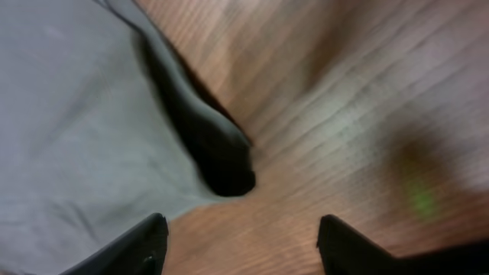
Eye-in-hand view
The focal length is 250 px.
Measured against the claw, the grey cloth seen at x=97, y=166 lies left.
Only counting the approach direction, the grey cloth is forward of the fingertip plane by 3.7 inches.
